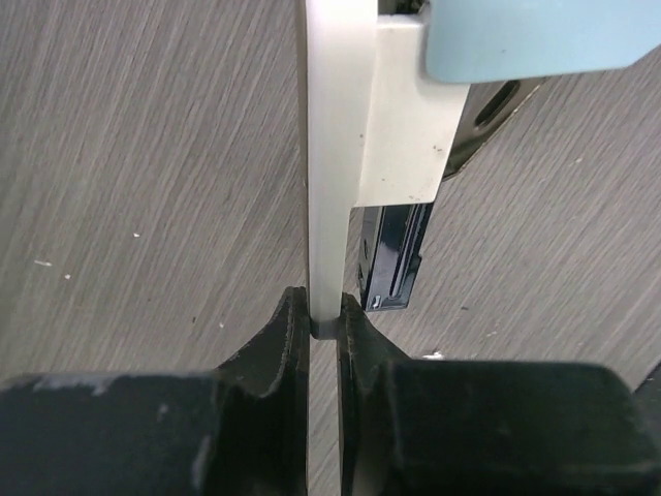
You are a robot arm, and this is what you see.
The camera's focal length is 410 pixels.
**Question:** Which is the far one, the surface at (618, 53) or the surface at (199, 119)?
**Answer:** the surface at (199, 119)

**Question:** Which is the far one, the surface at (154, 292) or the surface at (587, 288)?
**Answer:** the surface at (154, 292)

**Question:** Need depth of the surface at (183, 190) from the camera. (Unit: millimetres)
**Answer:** about 229 mm

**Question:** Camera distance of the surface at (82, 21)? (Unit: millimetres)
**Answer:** about 217 mm

